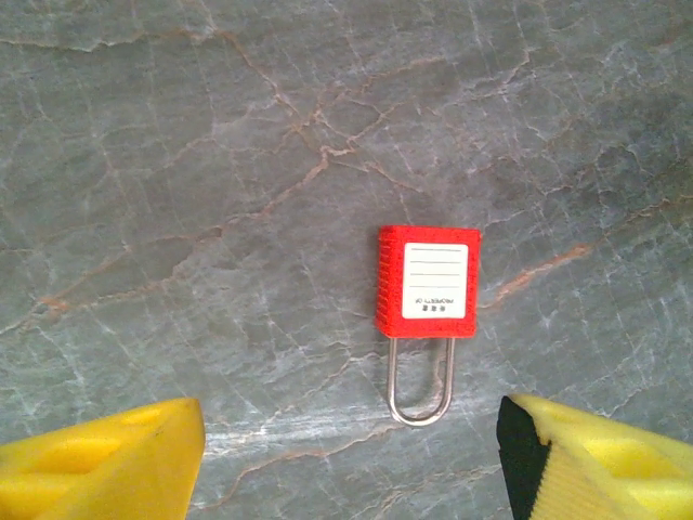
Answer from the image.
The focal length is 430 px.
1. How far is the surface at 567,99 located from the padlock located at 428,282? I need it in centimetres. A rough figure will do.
About 12 cm.
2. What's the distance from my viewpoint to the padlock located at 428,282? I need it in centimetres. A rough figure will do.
It's about 17 cm away.
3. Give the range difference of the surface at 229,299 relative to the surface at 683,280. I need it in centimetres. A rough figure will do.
About -4 cm.
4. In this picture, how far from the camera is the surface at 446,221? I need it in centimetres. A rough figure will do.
19 cm.
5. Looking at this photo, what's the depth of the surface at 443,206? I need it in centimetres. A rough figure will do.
It's roughly 19 cm from the lens.
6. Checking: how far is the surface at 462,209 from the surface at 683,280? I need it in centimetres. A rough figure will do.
Approximately 13 cm.
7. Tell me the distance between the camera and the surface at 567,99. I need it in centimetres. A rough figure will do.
20 cm from the camera.
